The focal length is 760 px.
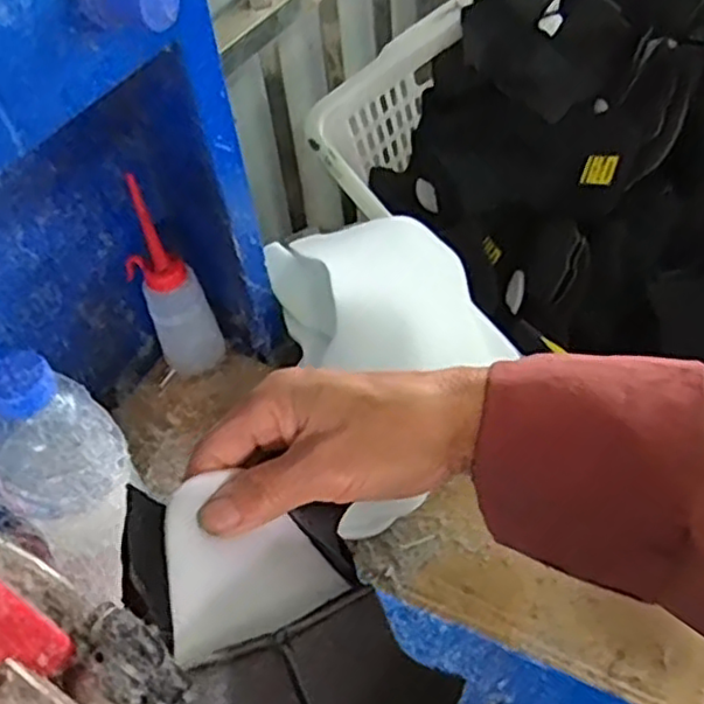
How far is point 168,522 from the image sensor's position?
325 mm

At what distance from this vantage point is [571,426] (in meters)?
0.318

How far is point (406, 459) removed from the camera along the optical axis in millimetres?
319

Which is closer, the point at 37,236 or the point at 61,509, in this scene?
the point at 61,509

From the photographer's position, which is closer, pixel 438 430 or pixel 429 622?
pixel 438 430

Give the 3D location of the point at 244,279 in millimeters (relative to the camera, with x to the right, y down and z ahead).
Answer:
(-85, -57, 598)

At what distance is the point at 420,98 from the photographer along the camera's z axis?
81.5 centimetres

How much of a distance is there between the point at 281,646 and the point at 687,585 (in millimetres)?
177

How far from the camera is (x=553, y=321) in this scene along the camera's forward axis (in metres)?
0.723

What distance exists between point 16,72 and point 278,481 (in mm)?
227

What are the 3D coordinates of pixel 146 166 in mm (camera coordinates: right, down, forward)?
(-164, -148, 602)

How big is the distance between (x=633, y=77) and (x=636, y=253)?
0.529 ft

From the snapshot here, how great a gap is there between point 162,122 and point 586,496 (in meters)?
0.389

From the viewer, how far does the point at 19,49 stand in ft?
1.147

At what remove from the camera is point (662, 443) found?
1.021ft

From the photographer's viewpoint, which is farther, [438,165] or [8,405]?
[438,165]

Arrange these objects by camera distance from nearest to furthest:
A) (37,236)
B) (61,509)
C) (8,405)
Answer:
(8,405) → (61,509) → (37,236)

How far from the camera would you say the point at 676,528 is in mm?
317

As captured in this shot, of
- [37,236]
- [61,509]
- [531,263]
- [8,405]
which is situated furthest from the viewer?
[531,263]

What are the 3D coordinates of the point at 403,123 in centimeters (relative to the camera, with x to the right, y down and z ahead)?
(5.6, -25.0, 83.1)

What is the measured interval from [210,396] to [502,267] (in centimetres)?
32.1

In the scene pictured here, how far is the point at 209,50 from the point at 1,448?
276mm

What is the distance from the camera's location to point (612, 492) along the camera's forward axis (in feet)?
1.057
